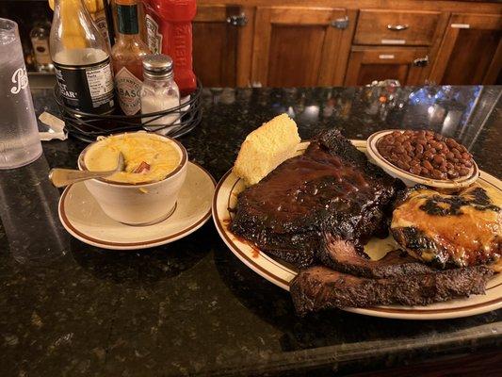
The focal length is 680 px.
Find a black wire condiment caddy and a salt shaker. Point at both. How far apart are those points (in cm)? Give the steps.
Black wire condiment caddy: pixel (131, 122), depth ≈ 85.2 cm
Salt shaker: pixel (159, 91), depth ≈ 81.8 cm
Offset across the image ≈ 5.3 cm
Depth offset = 85.2 − 81.8 = 3.4 cm
Total distance = √(offset across the image² + depth offset²) = √(5.3² + 3.4²) = 6.3 cm
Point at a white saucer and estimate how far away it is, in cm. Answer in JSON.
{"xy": [130, 236], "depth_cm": 66.7}
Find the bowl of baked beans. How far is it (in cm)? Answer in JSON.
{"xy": [423, 158], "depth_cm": 77.3}
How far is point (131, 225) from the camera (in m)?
0.682
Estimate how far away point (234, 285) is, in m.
0.651
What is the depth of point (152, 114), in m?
0.807
